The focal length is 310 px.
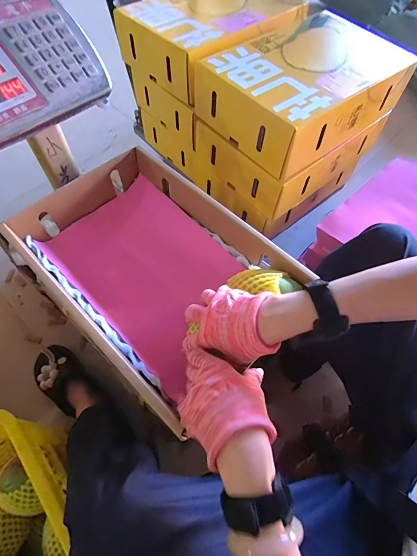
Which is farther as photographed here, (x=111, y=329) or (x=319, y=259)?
(x=319, y=259)

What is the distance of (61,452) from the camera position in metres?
0.60

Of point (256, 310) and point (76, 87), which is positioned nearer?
point (256, 310)

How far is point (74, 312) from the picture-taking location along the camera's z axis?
15.78 inches

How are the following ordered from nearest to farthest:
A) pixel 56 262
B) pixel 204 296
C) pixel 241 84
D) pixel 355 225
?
pixel 204 296
pixel 56 262
pixel 241 84
pixel 355 225

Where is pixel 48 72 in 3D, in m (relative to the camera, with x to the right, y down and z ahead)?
(-0.233, -0.300, 0.441)

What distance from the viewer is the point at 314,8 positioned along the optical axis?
1.80 metres

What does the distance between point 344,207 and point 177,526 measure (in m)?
0.69

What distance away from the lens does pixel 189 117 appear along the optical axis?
0.75 m

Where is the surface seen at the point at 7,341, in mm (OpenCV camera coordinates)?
(-643, 202, 1015)

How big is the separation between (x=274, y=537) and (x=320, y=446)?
0.29 metres

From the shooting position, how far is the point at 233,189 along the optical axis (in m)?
0.76

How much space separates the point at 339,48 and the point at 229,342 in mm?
759

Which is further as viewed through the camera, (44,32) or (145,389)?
(44,32)

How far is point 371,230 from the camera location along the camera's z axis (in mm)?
531

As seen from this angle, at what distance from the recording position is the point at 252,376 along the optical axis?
1.190 feet

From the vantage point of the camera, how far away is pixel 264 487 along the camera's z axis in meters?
0.26

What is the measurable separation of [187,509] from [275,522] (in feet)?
0.43

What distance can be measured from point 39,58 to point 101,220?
26.1 centimetres

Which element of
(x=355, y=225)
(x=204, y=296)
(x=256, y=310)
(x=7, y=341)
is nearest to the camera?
(x=256, y=310)

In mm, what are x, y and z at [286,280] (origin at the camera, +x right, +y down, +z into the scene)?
(110, 3, 430)

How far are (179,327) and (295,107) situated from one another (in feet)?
1.46

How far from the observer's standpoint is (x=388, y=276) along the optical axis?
303 mm
